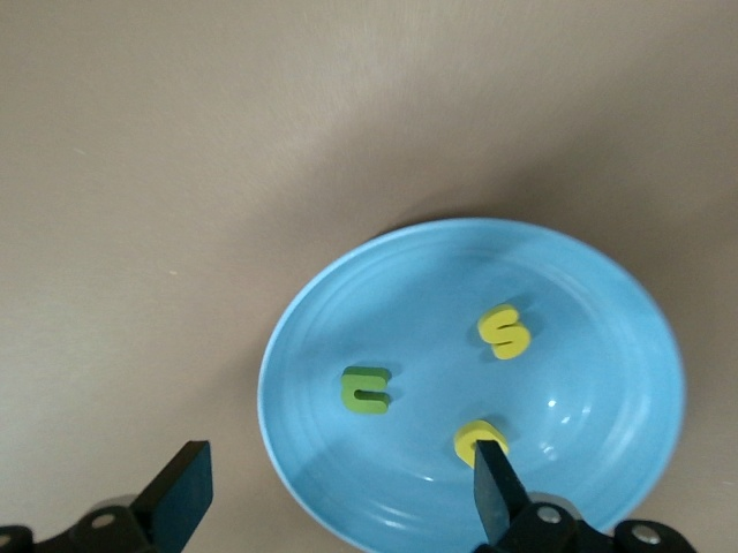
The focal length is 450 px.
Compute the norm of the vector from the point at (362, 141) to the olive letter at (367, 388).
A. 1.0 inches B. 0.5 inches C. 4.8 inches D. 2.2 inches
C
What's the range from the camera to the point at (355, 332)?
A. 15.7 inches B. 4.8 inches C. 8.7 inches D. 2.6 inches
C
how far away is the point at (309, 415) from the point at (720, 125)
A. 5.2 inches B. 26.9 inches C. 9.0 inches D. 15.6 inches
C
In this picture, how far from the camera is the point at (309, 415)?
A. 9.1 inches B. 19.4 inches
A
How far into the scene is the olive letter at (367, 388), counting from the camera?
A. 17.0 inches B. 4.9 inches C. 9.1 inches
C
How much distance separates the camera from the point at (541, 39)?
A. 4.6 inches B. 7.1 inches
B
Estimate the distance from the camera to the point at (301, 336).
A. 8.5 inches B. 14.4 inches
A
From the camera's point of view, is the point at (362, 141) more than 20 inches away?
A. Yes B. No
B
